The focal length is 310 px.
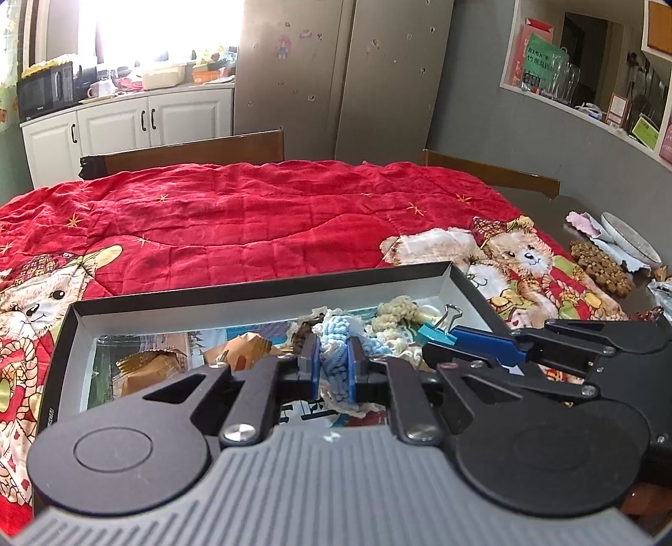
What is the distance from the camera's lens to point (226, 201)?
1.191 ft

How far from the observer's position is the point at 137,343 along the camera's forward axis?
0.19m

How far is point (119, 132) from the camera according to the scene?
125.1 centimetres

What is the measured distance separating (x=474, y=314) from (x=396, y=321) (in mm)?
71

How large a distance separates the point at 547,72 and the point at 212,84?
1497 millimetres

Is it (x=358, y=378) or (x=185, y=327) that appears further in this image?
(x=185, y=327)

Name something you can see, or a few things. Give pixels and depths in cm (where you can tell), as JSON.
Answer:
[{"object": "shallow black box", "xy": [269, 289], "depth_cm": 22.1}, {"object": "teal binder clip", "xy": [435, 334], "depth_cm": 19.7}, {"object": "fridge", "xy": [345, 72], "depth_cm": 110.7}, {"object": "plate", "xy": [630, 237]}, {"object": "red teddy-bear quilt", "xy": [261, 219], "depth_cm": 35.1}]

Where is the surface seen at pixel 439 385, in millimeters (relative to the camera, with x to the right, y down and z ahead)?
(32, 36, 86)

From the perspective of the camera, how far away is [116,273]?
252 millimetres

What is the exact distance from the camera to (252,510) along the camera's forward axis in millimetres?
38

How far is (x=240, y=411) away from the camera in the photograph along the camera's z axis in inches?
2.65

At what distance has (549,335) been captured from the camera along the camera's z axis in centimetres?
14.7

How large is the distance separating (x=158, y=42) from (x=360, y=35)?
130.5 centimetres

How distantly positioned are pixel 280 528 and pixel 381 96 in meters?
1.43

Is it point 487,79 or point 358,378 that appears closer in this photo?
point 358,378

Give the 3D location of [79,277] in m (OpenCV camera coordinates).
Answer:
(-0.255, 0.010, 0.238)

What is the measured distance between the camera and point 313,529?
0.04 metres

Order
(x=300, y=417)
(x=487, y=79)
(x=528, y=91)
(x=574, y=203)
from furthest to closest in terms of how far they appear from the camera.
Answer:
(x=487, y=79) → (x=528, y=91) → (x=574, y=203) → (x=300, y=417)
